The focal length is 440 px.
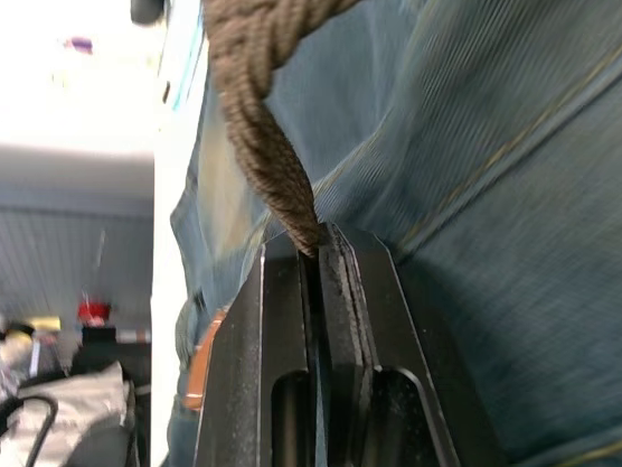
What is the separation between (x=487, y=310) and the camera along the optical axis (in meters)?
0.081

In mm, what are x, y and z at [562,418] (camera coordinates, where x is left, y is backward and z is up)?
(-40, -70, -29)

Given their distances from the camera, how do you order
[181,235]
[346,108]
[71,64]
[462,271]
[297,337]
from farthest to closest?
1. [71,64]
2. [181,235]
3. [346,108]
4. [462,271]
5. [297,337]

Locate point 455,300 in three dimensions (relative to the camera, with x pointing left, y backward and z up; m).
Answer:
(-0.028, -0.084, -0.013)

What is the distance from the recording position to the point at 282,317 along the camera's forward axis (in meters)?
0.063

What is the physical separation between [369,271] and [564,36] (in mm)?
49

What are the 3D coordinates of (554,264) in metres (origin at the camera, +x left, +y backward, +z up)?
(-0.040, -0.073, -0.005)

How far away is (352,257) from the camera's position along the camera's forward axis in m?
0.074

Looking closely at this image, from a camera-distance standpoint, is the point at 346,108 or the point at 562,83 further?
the point at 346,108

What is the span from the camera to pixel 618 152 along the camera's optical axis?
0.214ft

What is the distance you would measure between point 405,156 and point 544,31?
3.4 cm

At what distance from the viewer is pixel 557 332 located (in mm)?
72

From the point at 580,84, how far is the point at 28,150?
1063mm

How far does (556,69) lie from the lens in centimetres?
7.1

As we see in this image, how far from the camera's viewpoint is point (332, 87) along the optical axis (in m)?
0.127

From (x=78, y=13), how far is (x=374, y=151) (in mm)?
767

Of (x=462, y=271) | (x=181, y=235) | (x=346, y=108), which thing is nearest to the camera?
(x=462, y=271)

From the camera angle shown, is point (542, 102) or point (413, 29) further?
point (413, 29)

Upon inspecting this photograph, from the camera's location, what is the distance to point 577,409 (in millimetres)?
68

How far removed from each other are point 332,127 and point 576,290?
7.9cm

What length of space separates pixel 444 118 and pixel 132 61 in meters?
0.792

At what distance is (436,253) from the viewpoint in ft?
0.293

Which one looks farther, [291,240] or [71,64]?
[71,64]
